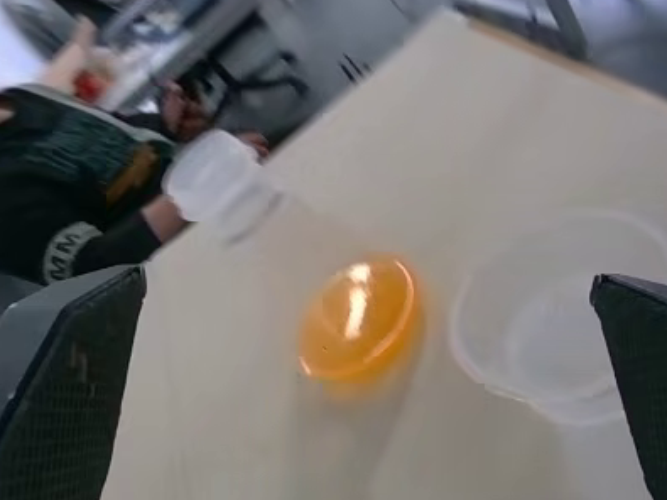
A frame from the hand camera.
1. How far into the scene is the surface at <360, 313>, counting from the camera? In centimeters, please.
It's about 44.8 cm away.
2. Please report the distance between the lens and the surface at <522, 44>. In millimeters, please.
545 mm.
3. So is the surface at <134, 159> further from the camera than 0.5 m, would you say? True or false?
True.
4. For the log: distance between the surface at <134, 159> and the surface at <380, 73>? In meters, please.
About 0.606 m.
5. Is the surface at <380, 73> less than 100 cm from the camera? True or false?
True.
